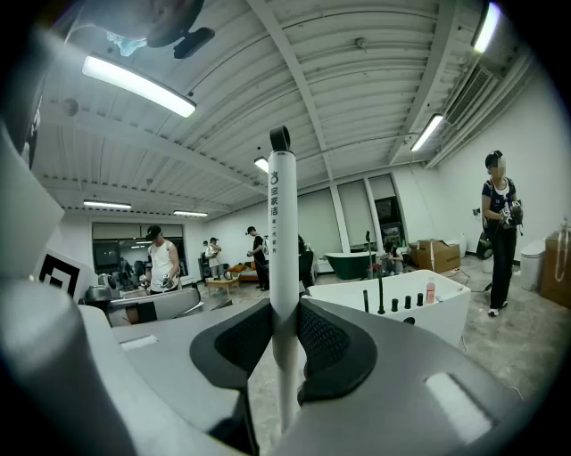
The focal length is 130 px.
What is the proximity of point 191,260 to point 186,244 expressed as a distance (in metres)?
0.680

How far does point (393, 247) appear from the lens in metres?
2.475

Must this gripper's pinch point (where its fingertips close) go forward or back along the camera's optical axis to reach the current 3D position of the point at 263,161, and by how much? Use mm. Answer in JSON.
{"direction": "forward", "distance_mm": 1971}

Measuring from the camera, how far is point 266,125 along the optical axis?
1.656 meters

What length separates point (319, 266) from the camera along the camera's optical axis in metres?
3.808

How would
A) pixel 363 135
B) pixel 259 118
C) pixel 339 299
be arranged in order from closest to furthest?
1. pixel 339 299
2. pixel 259 118
3. pixel 363 135

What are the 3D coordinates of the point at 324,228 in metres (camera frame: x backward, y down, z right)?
(-3.887, -0.065, 1.144)

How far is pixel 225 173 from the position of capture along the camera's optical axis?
2.414 metres

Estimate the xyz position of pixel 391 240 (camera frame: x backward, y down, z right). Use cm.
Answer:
(-321.6, 26.3, 296.9)

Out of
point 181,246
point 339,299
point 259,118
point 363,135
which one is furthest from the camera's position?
point 181,246

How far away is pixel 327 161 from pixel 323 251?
247.0 centimetres

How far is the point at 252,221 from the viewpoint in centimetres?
471.4

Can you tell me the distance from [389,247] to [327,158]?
91.36 inches

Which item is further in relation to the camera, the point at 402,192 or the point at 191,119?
the point at 402,192

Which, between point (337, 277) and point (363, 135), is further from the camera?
point (337, 277)

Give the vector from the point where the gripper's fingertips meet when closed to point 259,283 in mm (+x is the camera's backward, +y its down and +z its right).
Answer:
(-3830, 1578, -802)

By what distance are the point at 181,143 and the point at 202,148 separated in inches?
13.64

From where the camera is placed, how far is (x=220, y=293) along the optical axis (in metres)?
3.276

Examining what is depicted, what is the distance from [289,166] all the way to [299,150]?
9.112 feet

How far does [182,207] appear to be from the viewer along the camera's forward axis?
12.913 feet

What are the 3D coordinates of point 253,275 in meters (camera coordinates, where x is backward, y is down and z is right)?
(-3.938, 1.377, -0.968)

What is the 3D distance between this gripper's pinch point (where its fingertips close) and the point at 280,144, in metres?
0.124

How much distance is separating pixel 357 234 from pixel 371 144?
2.321m

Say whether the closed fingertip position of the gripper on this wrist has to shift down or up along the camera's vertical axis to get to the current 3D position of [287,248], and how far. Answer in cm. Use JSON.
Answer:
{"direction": "up", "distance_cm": 4.1}

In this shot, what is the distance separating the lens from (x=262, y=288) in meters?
3.472

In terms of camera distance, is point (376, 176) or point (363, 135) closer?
point (363, 135)

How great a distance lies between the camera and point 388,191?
125.99 inches
